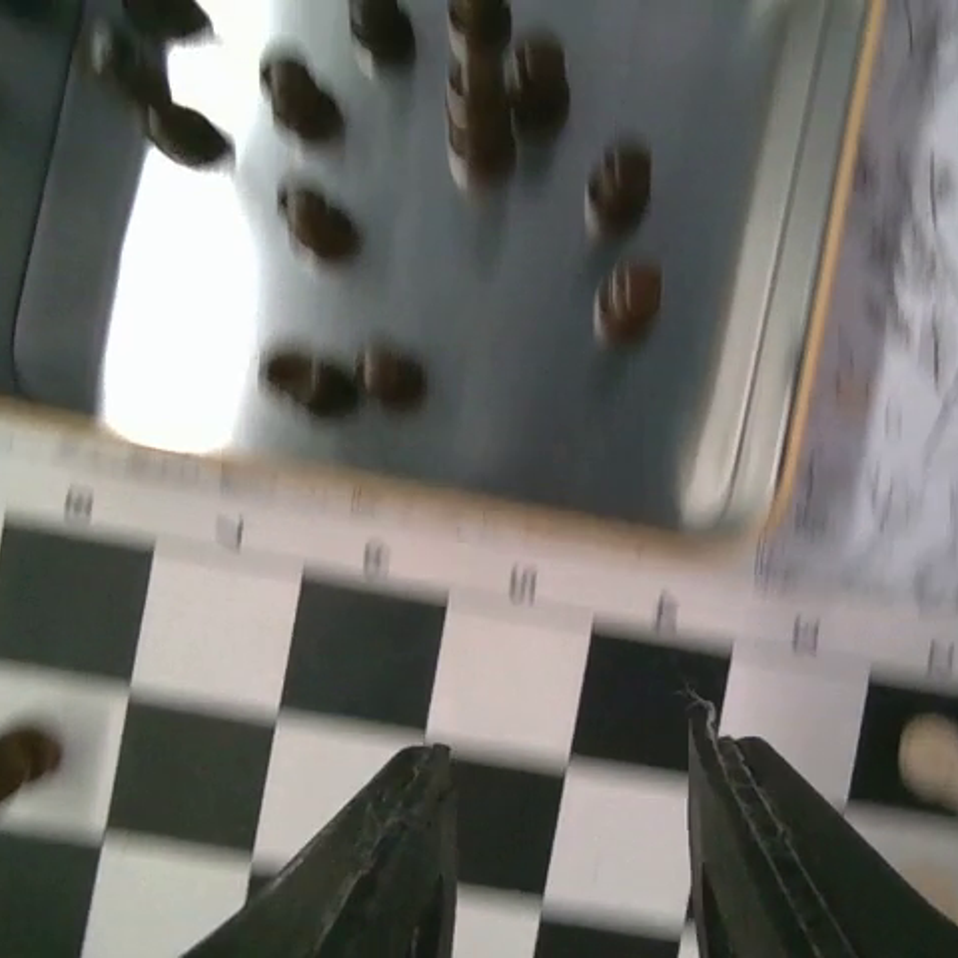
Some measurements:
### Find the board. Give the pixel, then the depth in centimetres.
(364, 647), 21.5 centimeters

